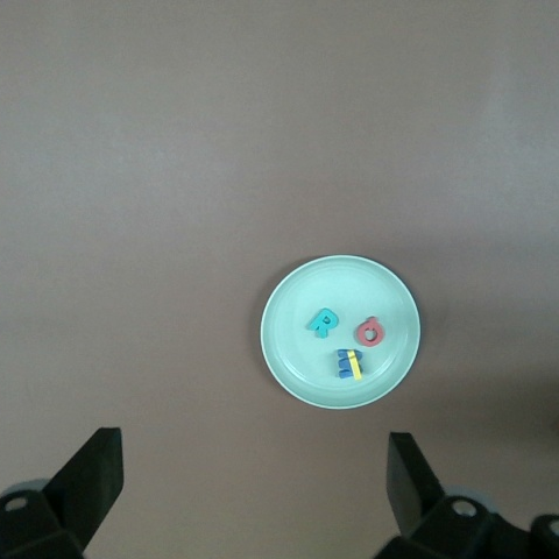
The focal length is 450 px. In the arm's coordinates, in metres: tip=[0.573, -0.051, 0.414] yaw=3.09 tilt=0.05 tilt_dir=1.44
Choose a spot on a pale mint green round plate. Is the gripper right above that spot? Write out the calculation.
Pale mint green round plate: at (352, 285)
Going straight down, the gripper lands at: (277, 291)
Offset right in the picture ≈ 0.095 m
Offset up in the picture ≈ 0.001 m
Picture right, in the arm's axes = (cos(yaw), sin(yaw)) = (cos(3.09), sin(3.09)) = (-0.999, 0.052)
Picture up, in the arm's axes = (-sin(yaw), cos(yaw)) = (-0.052, -0.999)
Move = offset right · picture right + offset up · picture up = 0.095 · (-0.999, 0.052) + 0.001 · (-0.052, -0.999) = (-0.095, 0.004) m
Target = tip + move = (0.573, -0.051) + (-0.095, 0.004) = (0.478, -0.047) m
Distance to move = √((-0.095)² + 0.004²) = 0.095 m
Lined up (within 0.02 m)? 0.095 ≥ 0.02, so no
